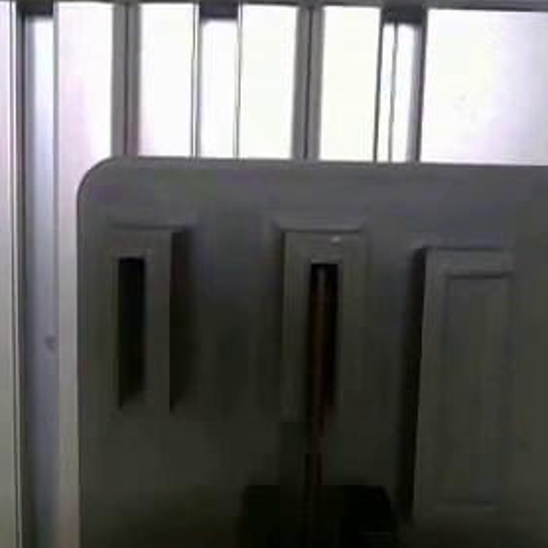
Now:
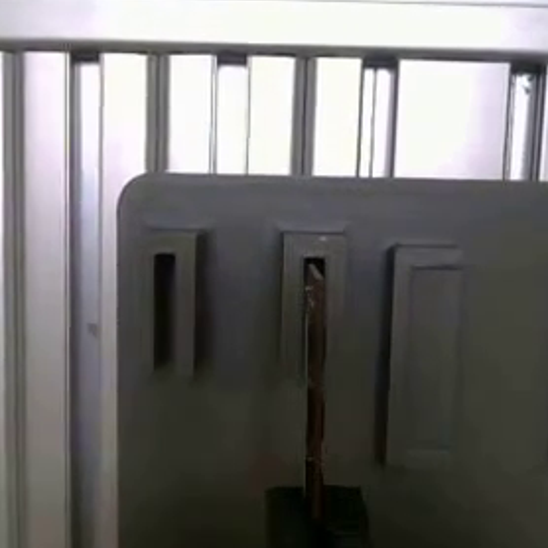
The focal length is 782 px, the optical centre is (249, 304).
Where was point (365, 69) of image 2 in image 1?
[385, 21]
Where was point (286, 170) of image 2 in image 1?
[286, 148]
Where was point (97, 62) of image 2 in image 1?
[51, 12]
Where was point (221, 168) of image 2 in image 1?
[206, 147]
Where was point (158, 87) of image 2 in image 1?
[127, 44]
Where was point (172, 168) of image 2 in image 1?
[145, 147]
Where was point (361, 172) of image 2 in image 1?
[380, 150]
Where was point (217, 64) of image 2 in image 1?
[200, 15]
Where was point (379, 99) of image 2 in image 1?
[402, 58]
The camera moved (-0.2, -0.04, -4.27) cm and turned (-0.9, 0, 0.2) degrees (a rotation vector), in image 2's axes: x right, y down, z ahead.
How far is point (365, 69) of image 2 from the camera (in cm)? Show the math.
In image 1: (385, 21)
Lens distortion: small
Corrected for the turn = (385, 21) rotated by (0.9, 0, -0.2) degrees = (385, 7)
Disparity in y = 7 - 69 = -62 px
Pixels from centre = 7 - 304 = -297 px
Depth = (focal length · move down - pixels from centre · move ahead) / disparity = (782 · (-0.04) - (-297) · (-4.27)) / (-62) = (-31.28 - 1268.19) / (-62) = -1299.47 / (-62) = 21.0 cm
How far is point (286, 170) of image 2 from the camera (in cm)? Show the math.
In image 1: (286, 148)
Lens distortion: small
Corrected for the turn = (286, 148) rotated by (0.9, 0, -0.2) degrees = (286, 135)
Disparity in y = 135 - 170 = -35 px
Pixels from centre = 135 - 304 = -169 px
Depth = (focal length · move down - pixels from centre · move ahead) / disparity = (782 · (-0.04) - (-169) · (-4.27)) / (-35) = (-31.28 - 721.63) / (-35) = -752.91 / (-35) = 21.5 cm
